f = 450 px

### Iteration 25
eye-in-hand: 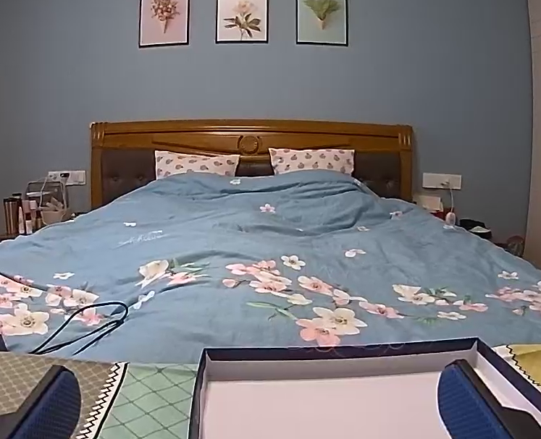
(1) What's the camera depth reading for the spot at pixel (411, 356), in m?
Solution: 0.4 meters
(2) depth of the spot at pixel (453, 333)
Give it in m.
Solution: 0.7 meters
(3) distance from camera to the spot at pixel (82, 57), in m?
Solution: 2.4 meters
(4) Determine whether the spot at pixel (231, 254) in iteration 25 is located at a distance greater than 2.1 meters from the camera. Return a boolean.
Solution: False
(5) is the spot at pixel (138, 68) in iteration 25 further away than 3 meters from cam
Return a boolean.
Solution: False

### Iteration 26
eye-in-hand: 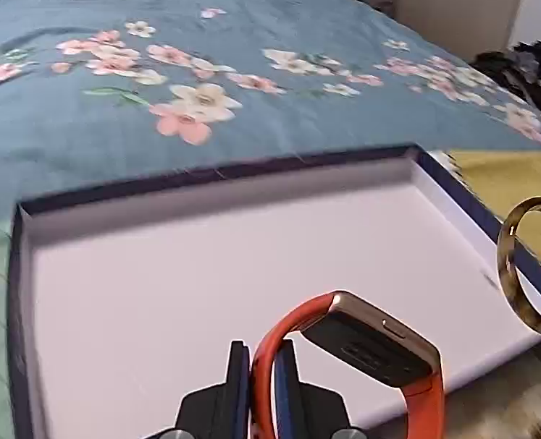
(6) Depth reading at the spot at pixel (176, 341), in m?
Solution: 0.2 meters

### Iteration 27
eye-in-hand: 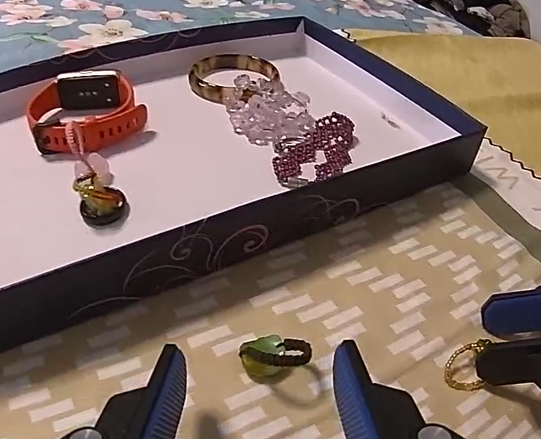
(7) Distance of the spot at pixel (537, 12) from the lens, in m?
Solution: 1.4 meters
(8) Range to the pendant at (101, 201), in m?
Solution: 0.2 meters
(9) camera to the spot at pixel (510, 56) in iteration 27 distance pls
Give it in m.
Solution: 0.4 meters
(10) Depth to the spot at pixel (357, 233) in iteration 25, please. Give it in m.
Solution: 1.6 meters
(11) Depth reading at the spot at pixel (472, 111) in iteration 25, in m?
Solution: 2.5 meters
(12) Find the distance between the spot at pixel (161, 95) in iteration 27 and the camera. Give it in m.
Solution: 0.3 meters
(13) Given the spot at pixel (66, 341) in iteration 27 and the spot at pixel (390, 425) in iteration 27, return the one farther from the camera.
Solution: The spot at pixel (66, 341) in iteration 27
